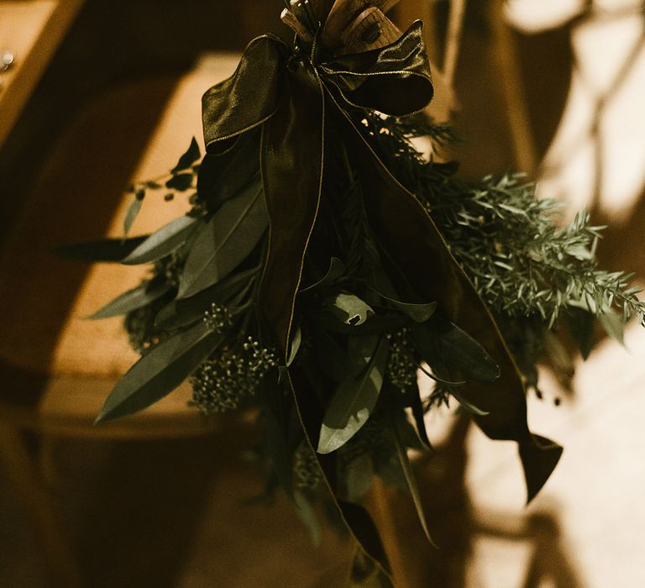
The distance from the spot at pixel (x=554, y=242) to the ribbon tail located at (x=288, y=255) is eighteen centimetres.
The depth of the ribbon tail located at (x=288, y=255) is sixty-six centimetres.
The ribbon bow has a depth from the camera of sixty-seven centimetres.
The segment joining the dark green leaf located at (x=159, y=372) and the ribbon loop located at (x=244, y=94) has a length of twenty centimetres.
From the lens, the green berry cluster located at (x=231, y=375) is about seventy-two centimetres away.
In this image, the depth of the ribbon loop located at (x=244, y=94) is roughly sixty-three centimetres.
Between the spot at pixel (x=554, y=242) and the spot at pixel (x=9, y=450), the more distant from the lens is the spot at pixel (x=9, y=450).
